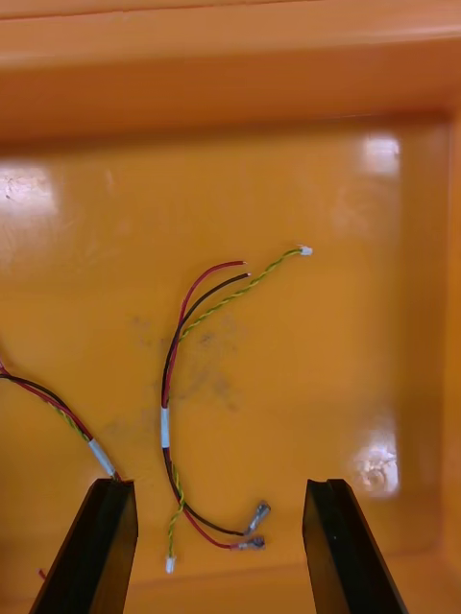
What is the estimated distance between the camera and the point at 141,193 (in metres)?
0.192

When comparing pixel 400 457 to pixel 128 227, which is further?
pixel 400 457

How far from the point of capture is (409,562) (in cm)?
24.0

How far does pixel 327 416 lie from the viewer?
0.222 m

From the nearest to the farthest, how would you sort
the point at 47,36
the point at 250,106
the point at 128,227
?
the point at 47,36 < the point at 250,106 < the point at 128,227

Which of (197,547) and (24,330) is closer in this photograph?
(24,330)

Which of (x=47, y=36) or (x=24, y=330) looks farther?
(x=24, y=330)

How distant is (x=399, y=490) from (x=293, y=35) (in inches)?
9.81

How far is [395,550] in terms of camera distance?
243 mm

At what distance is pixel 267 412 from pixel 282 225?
4.14 inches

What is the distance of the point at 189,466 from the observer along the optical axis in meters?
0.222

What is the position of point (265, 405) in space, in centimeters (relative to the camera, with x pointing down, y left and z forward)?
(5.7, -2.5, 21.8)

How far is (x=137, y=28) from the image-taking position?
12.2 cm

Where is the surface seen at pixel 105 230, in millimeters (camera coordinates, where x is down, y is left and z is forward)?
(-39, 60, 194)

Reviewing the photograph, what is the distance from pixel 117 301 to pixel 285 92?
12.8cm

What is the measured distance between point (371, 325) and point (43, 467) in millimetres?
204

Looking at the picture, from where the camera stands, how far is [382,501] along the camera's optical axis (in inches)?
9.28

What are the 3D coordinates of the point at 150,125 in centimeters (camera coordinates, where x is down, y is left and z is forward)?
(-8.8, 3.5, 18.3)

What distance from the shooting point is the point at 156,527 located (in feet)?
0.749

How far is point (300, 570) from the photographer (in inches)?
9.37

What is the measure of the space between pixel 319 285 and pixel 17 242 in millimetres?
159

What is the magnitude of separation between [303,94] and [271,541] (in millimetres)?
251

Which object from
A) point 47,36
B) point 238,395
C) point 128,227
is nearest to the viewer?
point 47,36
